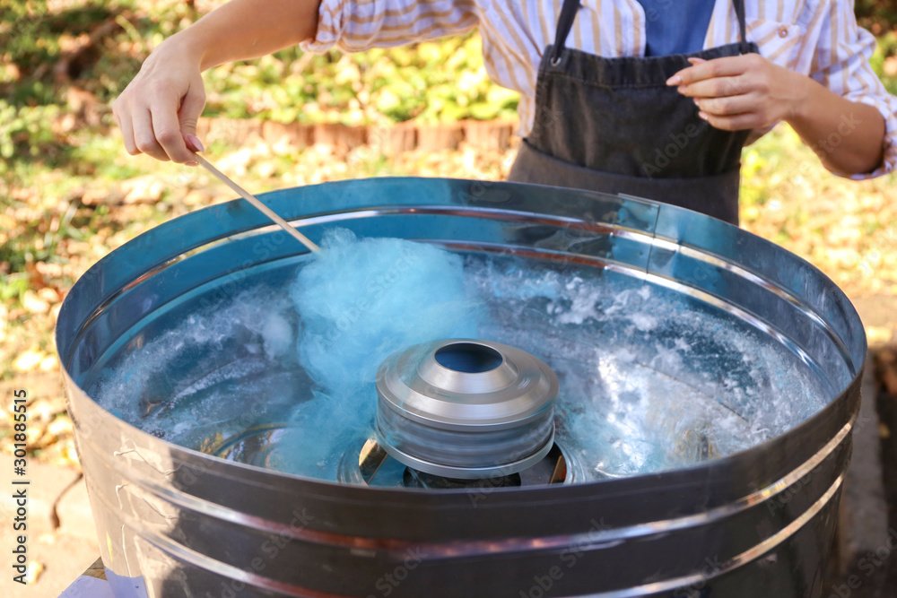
The blue cotton candy @ column 366, row 333 — how wide is it in reality? (in centimetres) Number only. -> 16.9
How wide should I open the fingers to get around the wooden stick @ column 257, row 204? (in centimetres) Number only. -> 0.7
In the actual world, the wooden stick @ column 257, row 204 is how far from the blue cotton candy @ column 366, row 333? (in centimetres) Number only. -> 14.7
